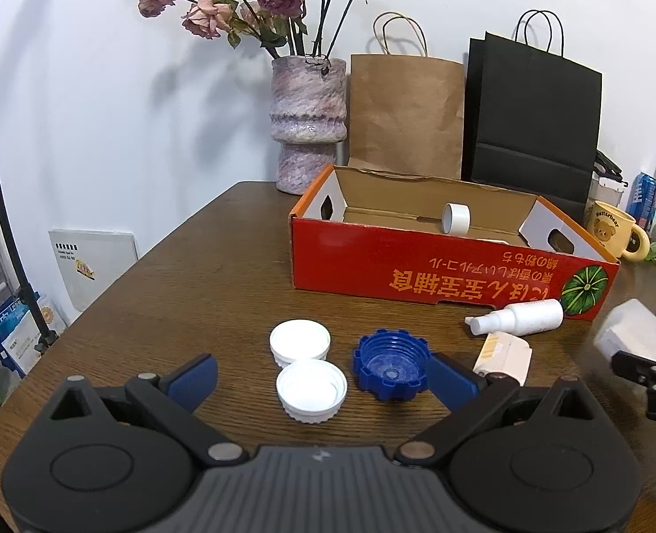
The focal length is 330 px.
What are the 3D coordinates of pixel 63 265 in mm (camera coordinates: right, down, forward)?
(-919, -11, 871)

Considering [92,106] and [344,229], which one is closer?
[344,229]

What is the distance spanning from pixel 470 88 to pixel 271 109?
1.162 feet

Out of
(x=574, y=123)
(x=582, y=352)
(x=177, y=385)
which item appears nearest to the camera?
(x=177, y=385)

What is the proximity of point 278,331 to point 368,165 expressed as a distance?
0.431m

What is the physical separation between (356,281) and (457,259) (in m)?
0.090

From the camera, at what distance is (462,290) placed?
0.275 m

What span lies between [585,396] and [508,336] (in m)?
0.124

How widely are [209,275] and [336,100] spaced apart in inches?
14.02

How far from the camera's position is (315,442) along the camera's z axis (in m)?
0.166

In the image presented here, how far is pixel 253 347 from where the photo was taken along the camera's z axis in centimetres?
23.4

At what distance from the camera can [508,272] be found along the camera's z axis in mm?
257

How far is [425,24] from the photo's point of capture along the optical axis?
1.570ft

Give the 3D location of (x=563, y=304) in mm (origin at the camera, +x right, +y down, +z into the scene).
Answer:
(233, 36, 263)

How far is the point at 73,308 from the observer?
970 millimetres

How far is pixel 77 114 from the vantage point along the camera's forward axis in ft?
2.058

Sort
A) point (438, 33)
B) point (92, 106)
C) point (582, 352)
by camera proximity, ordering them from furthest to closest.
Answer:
point (92, 106), point (438, 33), point (582, 352)

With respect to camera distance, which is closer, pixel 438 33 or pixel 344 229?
pixel 344 229

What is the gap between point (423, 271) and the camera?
271 millimetres

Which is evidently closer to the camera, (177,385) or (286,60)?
(177,385)

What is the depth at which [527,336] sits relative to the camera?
24.9cm

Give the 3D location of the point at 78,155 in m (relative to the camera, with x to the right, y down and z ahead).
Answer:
(-0.702, -0.319, 0.687)

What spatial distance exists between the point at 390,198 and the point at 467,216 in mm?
121
